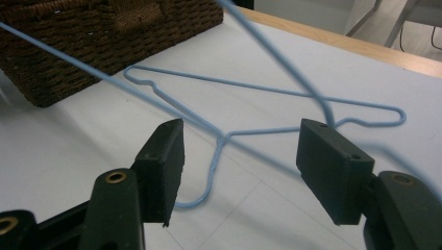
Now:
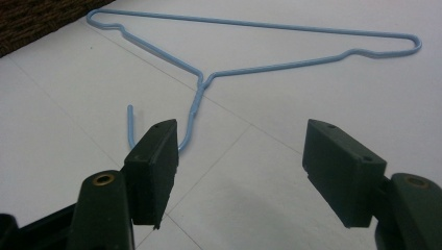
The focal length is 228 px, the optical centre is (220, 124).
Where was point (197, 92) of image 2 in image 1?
[216, 148]
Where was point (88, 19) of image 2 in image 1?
[124, 73]
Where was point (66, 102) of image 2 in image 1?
[105, 149]
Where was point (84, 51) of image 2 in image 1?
[121, 103]
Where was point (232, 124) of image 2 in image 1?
[246, 179]
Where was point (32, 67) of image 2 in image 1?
[78, 114]
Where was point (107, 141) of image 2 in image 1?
hidden
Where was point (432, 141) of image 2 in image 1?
hidden
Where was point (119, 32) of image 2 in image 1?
[150, 88]
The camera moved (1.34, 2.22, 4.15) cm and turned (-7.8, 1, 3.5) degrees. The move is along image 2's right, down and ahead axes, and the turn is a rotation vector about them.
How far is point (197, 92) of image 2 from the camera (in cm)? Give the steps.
Match in image 1: (216, 148)
Lens distortion: small
Corrected for the turn = (216, 148) rotated by (7.8, -1, -3.5) degrees = (213, 117)
Shift in y = 117 − 92 = 25 px
Pixels from centre = 117 − 124 = -7 px
Depth = (focal length × move down − pixels from centre × move ahead) / shift = (228 × 2.22 − (-7) × 4.15) / 25 = (506.16 − (-29.05)) / 25 = 535.21 / 25 = 21.4 cm
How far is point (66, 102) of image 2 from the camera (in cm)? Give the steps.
Match in image 1: (105, 149)
Lens distortion: small
Corrected for the turn = (105, 149) rotated by (7.8, -1, -3.5) degrees = (102, 125)
Shift in x = 102 − 66 = 36 px
Pixels from centre = 102 − 220 = -118 px
Depth = (focal length × move right − pixels from centre × move ahead) / shift = (228 × 1.34 − (-118) × 4.15) / 36 = (305.52 − (-489.7)) / 36 = 795.22 / 36 = 22.1 cm
